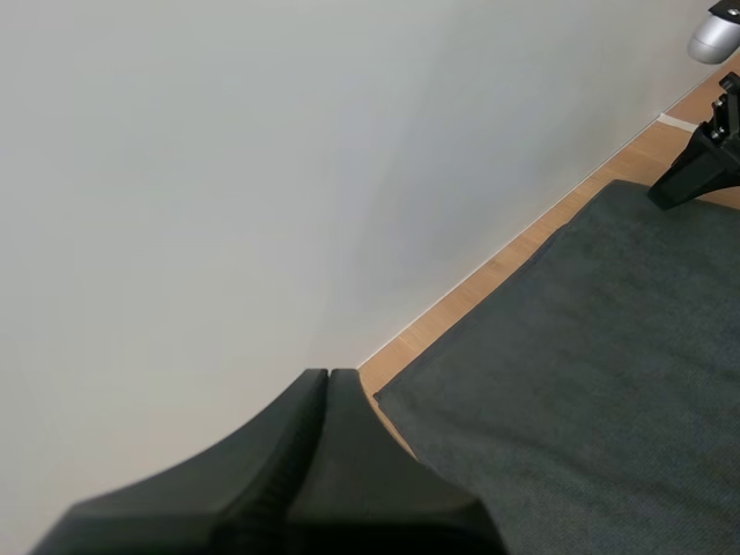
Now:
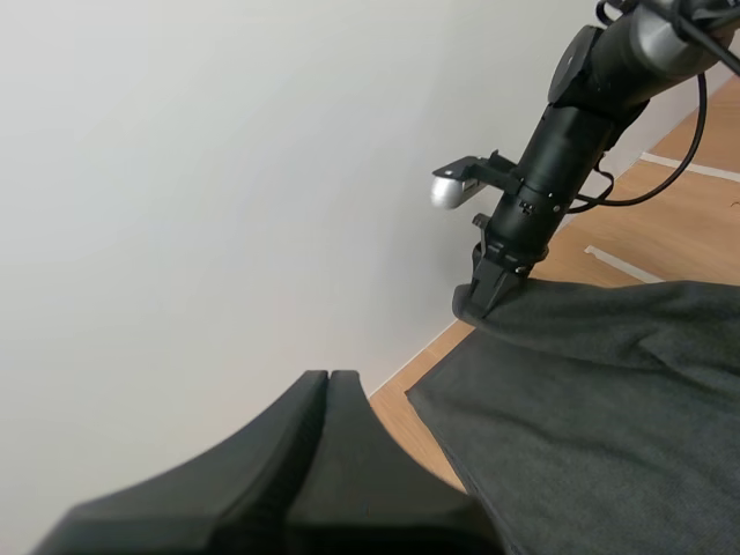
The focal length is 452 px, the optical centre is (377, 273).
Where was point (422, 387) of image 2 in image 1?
[400, 392]
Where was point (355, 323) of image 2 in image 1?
[316, 308]
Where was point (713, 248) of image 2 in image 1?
out of view
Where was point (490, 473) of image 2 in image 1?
[506, 517]
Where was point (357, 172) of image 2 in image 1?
[349, 87]
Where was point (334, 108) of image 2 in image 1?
out of view
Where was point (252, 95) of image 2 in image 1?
out of view
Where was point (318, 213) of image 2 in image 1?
[283, 145]
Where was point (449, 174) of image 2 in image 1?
moved
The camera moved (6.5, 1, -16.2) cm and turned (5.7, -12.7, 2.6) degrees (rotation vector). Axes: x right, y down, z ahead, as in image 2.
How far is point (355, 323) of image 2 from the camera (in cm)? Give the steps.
Match in image 1: (316, 308)
Lens distortion: small
Corrected for the turn = (316, 308) rotated by (-5.7, 12.7, -2.6) degrees = (419, 354)
Parallax in x = 419 - 355 = 64 px
Pixels from centre = 419 - 377 = 42 px
Depth = (focal length · move right - pixels from centre · move ahead) / parallax = (452 · 6.5 - 42 · (-16.2)) / 64 = (2938 - (-680.4)) / 64 = 3618.4 / 64 = 56.5 cm
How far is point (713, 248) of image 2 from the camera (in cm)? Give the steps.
Match in image 1: out of view, so can't triangulate
Depth ≈ 48.0 cm
